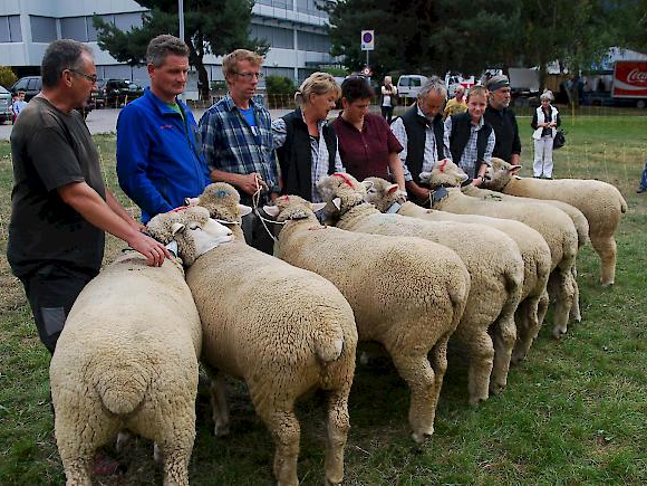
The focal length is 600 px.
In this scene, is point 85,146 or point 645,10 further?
point 645,10

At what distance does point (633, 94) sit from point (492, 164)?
3372 centimetres

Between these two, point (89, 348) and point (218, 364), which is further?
point (218, 364)

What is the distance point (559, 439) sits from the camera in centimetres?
343

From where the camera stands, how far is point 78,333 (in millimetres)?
2380

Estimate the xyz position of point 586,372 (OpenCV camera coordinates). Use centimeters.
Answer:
(190, 94, 431)

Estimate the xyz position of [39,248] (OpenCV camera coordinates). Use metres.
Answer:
(-1.33, 0.03, 2.83)

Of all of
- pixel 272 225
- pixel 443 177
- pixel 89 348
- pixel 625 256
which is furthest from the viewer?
pixel 625 256

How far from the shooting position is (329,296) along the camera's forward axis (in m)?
2.79

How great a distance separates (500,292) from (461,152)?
2561 mm

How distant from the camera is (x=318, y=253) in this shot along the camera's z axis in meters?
3.71

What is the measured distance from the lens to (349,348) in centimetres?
278

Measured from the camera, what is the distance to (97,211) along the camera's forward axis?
2.75 m

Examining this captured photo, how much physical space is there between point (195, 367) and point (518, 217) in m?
3.19

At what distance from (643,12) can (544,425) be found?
34206 mm

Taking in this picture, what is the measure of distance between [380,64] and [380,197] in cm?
2597

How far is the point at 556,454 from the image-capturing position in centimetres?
331

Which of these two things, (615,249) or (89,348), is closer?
(89,348)

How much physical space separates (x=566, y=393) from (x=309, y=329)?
224cm

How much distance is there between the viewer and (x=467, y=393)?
406 centimetres

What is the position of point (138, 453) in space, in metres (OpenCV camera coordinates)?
(-1.03, 1.17, 3.36)

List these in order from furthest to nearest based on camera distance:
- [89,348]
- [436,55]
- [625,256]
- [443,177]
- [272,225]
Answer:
[436,55] → [625,256] → [443,177] → [272,225] → [89,348]

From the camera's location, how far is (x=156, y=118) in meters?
3.43
